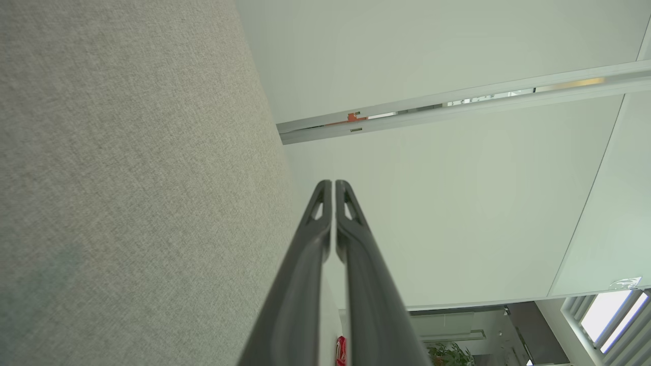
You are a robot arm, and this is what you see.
how far away is the surface at (196, 44) from the camera in this shot
Answer in centimeters. Return JSON.
Answer:
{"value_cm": 23.7}
how far past the surface at (322, 109) is the surface at (594, 280), depth-wise
Answer in centimeters. Return JSON.
Answer:
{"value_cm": 27.4}
From the camera, how far is the surface at (209, 57)? Answer in centimeters. Return JSON.
Answer:
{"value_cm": 25.3}
Estimate the distance from the camera to the surface at (573, 115). Answer in centimeters. Return JSON.
Answer:
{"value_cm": 68.2}
